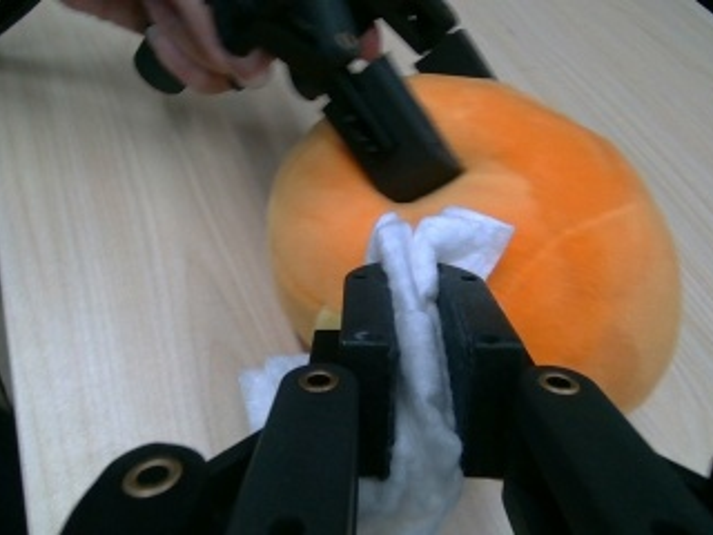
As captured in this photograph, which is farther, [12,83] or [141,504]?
[12,83]

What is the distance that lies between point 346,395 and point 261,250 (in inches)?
6.18

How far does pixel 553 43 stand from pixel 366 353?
380 mm

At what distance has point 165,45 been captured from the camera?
18.5 cm

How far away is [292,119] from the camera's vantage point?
0.266 m

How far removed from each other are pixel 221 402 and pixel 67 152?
141 millimetres

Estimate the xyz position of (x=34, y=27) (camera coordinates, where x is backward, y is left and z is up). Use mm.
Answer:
(-267, 178, 133)

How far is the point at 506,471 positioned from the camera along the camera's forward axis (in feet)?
0.237

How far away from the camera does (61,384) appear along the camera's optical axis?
0.168 meters

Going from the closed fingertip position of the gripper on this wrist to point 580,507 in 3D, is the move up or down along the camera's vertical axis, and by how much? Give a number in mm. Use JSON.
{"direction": "down", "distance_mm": 18}

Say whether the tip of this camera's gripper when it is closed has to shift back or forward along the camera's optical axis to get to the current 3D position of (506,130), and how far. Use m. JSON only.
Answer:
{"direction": "forward", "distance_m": 0.028}

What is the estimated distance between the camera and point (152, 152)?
233 mm

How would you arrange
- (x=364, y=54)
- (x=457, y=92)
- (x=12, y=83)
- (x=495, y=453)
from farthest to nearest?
(x=12, y=83)
(x=364, y=54)
(x=457, y=92)
(x=495, y=453)

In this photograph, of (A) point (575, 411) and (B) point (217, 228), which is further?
(B) point (217, 228)

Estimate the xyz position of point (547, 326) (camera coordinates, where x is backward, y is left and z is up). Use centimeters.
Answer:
(-10.7, -4.2, -1.3)

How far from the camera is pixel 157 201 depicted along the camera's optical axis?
218 millimetres

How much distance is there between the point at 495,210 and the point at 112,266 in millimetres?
156

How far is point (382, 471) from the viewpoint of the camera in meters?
0.074

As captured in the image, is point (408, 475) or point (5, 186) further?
point (5, 186)

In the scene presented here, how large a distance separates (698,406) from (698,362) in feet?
0.079

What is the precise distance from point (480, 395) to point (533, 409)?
1.1 centimetres

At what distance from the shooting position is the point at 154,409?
17.0 cm

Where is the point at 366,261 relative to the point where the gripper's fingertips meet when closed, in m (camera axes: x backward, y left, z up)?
(-0.001, 0.007, 0.008)

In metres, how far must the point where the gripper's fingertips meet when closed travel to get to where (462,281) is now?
0.022

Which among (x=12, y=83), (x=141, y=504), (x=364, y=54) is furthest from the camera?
(x=12, y=83)

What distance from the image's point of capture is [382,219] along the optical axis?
4.75 inches

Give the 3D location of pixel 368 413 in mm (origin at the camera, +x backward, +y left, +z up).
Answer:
(-73, -2, -22)
